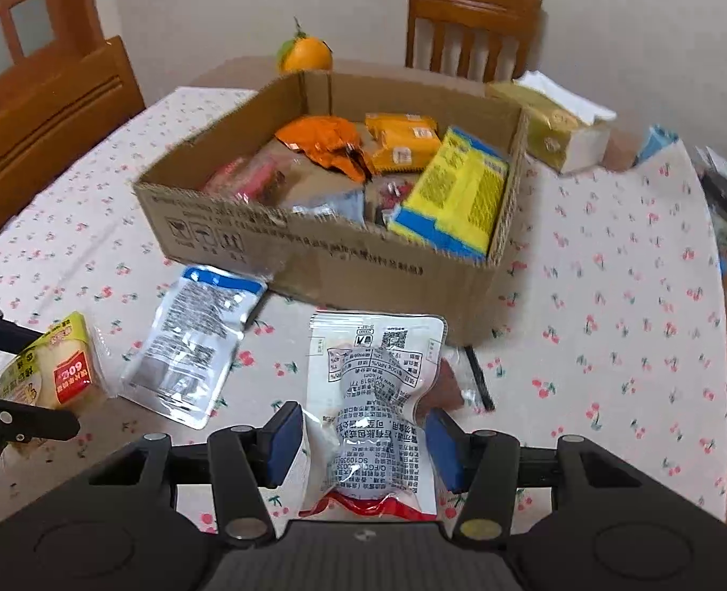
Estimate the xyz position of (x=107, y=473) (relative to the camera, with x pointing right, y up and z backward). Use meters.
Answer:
(-0.056, -0.038, -0.067)

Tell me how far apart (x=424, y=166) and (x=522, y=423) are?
23.4 cm

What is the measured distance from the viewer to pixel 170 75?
4.946 feet

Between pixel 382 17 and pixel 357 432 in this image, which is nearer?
pixel 357 432

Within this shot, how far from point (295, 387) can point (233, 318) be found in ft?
0.209

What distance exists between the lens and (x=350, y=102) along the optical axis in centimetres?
39.9

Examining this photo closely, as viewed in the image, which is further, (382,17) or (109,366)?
(382,17)

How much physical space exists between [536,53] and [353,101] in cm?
93.4

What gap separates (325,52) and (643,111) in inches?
40.79

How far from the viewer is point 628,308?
27.0 centimetres

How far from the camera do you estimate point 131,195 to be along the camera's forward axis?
36.4 centimetres

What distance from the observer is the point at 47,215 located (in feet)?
1.170

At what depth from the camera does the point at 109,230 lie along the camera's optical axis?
1.078 ft

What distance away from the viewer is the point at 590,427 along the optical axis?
0.690ft

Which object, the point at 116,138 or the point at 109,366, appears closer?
the point at 109,366

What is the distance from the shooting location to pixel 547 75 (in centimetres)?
99.1

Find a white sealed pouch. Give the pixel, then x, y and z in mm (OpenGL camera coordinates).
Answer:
(373, 399), at (4, -36, -136)

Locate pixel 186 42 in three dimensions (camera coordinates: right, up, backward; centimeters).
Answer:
(-76.3, 111.2, -134.2)
